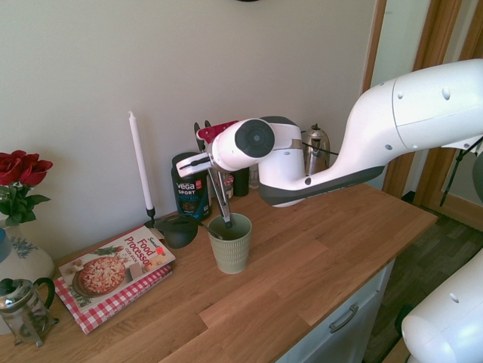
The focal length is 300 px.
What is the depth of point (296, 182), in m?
0.568
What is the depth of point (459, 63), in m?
0.372
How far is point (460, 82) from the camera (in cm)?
35.9
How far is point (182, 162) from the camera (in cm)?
67.3
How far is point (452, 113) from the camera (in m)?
0.370
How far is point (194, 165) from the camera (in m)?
0.650
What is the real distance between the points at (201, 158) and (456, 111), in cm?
46.8
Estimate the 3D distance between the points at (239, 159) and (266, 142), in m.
0.058
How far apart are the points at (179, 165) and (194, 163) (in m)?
0.065
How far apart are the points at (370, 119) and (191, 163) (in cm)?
36.8
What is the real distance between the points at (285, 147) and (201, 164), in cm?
19.9
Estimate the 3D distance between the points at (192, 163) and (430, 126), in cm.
43.6
